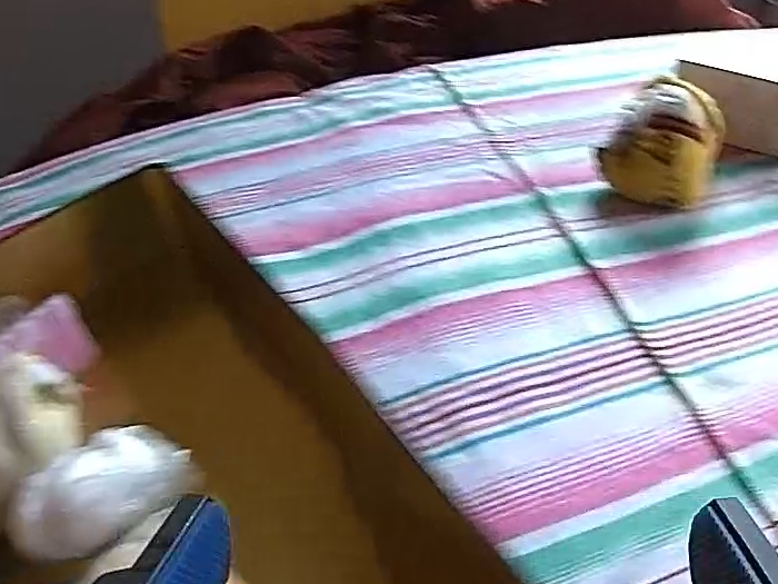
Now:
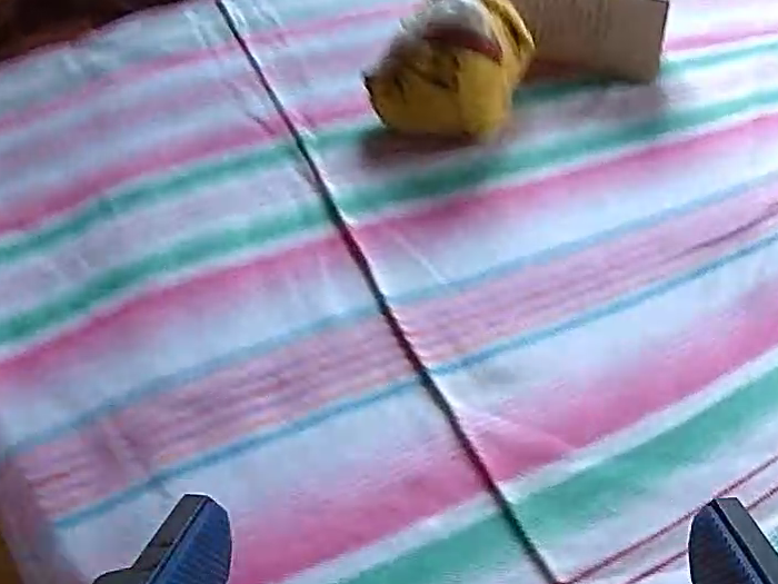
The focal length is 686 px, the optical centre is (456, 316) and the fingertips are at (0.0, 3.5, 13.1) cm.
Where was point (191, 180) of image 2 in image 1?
[453, 221]
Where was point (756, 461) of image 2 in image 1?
out of view
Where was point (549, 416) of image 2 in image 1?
[761, 410]
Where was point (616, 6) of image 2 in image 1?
out of view
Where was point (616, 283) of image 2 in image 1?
out of view
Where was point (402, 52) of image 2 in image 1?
[630, 131]
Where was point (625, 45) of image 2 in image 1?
out of view
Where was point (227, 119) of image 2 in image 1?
[475, 175]
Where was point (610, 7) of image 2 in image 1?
out of view
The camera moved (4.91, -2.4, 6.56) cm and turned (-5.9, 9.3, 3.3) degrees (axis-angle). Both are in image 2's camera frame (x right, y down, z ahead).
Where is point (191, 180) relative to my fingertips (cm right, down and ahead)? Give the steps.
Match in image 1: (453, 221)
Lens distortion: too large to triangulate
Depth by eye ≈ 25.8 cm
Right of the camera ≈ -10.7 cm
Down from the camera ≈ -5.5 cm
Offset = (right, down, depth) − fingertips = (-10.7, -5.5, 25.8) − (0.0, 3.5, 13.1) = (-10.7, -9.0, 12.7) cm
Is that point where the fingertips would close? no
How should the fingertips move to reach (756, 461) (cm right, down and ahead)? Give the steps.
Match in image 1: out of view, so can't triangulate
Depth by eye ≈ 18.1 cm
Right of the camera ≈ 8.6 cm
Down from the camera ≈ 4.2 cm
Offset = (right, down, depth) − fingertips = (8.6, 4.2, 18.1) − (0.0, 3.5, 13.1) = (8.6, 0.7, 5.0) cm
Is that point where the fingertips would close? no
